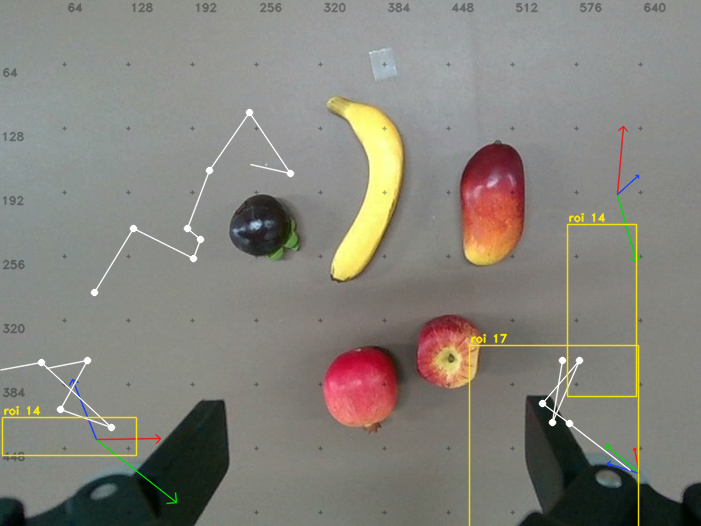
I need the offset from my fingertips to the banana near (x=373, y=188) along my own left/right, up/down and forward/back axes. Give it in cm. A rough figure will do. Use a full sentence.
In the tool frame, the banana near (x=373, y=188) is offset from the fingertips by 3 cm left, 6 cm up and 35 cm forward.
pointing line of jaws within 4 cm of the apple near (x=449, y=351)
no
